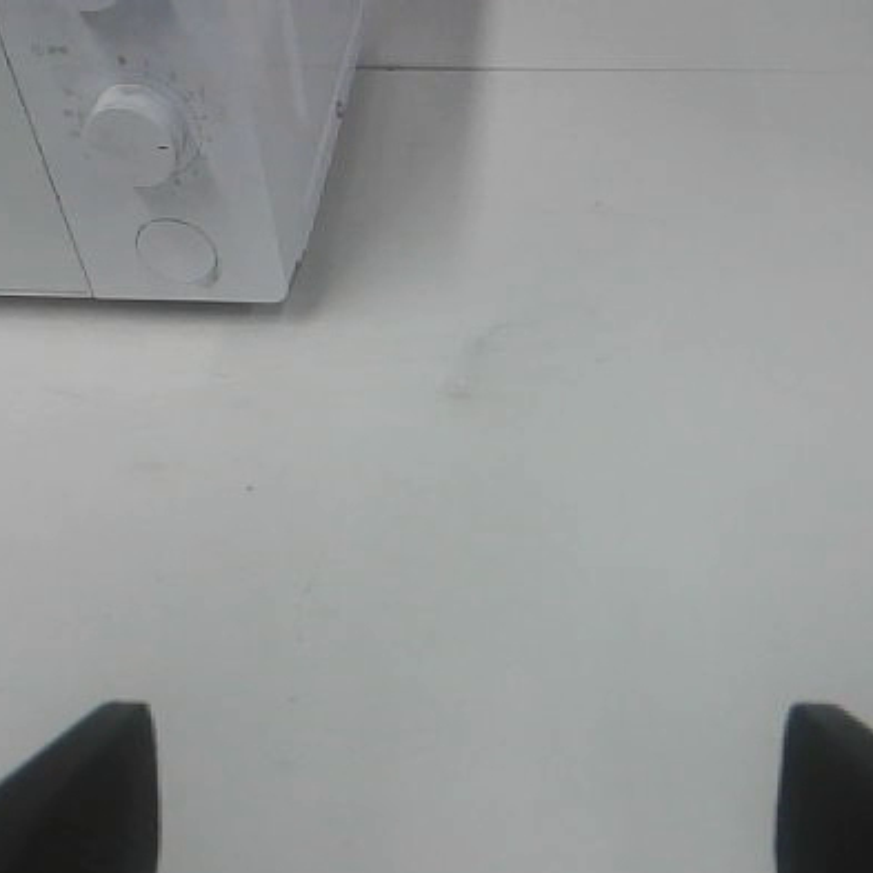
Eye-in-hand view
**On which side, left or right, of the fingers is the microwave located at (107, 149)?**
left

**From the end effector's own viewpoint, up or down to point at the microwave located at (107, 149)?**
up

**In the direction the fingers point, how far is the microwave located at (107, 149) ahead of the jaws? A rough figure will do.**
~37 centimeters

